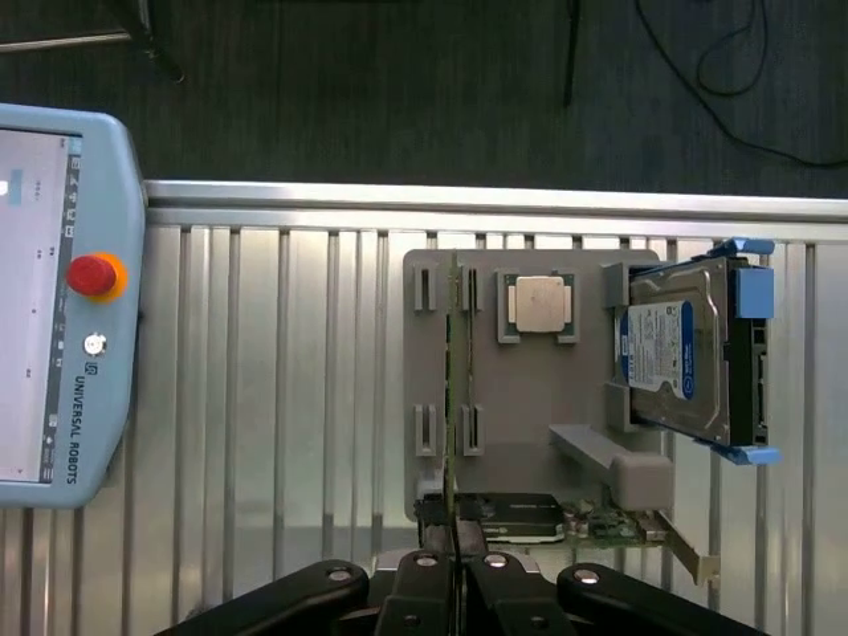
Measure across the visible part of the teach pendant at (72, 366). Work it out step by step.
True span ≈ 29.5 cm
Edge pixels: (72, 110), (72, 508)
Span in the image = 508 - 110 = 398 px
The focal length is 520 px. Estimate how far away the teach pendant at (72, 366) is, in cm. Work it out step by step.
Distance from the camera = focal length · true span / span in the image = 520 · 29.5 / 398 = 38.5 cm
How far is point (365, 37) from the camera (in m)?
1.269
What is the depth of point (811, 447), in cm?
43.2
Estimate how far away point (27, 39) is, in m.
1.241
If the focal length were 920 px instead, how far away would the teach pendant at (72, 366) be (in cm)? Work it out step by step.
Distance from the camera = focal length · true span / span in the image = 920 · 29.5 / 398 = 68.2 cm
